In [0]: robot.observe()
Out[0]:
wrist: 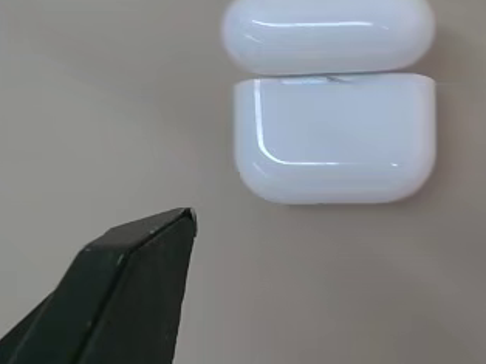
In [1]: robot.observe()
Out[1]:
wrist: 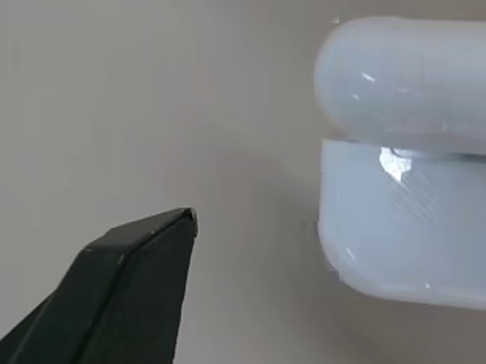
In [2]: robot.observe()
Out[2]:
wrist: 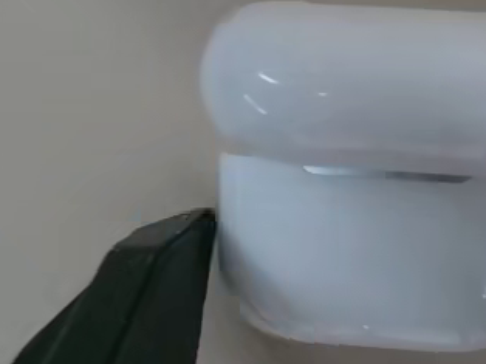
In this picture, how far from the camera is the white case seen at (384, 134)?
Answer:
73 mm.
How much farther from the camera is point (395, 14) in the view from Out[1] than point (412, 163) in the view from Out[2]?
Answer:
33 mm.
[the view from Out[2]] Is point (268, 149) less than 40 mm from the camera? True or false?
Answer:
False.
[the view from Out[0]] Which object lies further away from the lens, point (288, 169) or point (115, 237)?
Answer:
Point (288, 169).
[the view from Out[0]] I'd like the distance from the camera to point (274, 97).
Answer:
145 mm.
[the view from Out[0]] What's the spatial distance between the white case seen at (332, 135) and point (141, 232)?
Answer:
67 mm.
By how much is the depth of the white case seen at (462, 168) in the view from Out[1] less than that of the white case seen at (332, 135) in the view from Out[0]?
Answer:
47 mm.
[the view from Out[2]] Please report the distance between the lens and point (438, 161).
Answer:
73 mm.
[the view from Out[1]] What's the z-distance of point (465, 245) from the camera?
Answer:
94 mm.
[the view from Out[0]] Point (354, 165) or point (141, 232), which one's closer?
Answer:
Point (141, 232).
